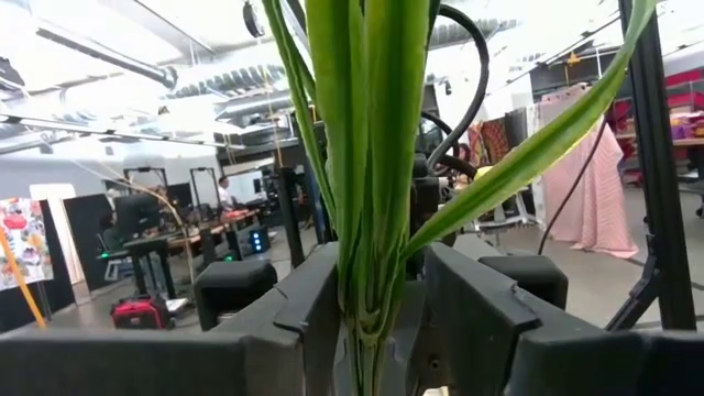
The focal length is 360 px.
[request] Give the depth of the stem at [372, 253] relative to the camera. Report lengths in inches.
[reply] 3.6
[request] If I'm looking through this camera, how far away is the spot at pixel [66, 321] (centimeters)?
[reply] 455.7
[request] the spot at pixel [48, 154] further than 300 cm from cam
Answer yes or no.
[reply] yes
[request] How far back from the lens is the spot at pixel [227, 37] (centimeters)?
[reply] 436.6
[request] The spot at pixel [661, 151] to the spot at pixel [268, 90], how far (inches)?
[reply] 203.7
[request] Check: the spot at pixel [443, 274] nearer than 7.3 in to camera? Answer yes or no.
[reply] yes
